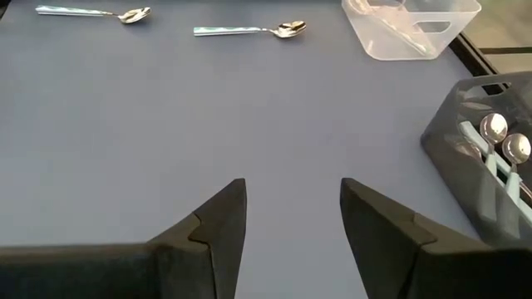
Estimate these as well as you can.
**Question:** Suppose the camera were aimed squarely at the green-and-white handle @ (202, 31). Which way, right or left, should it pan to center the silver spoon @ (494, 125)? Format: JSON
**Answer:** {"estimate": "right"}

**Question:** Is the list [the silver spoon @ (494, 125), the green-and-white handle @ (202, 31)] already sorted by image x from largest to smallest, with x growing rightward? Format: JSON
**Answer:** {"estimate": "yes"}

**Question:** Using top-left origin pixel coordinates, which of the silver spoon @ (494, 125) or the green-and-white handle @ (202, 31) has the maximum vertical coordinate? Format: JSON
**Answer:** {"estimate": "the silver spoon"}

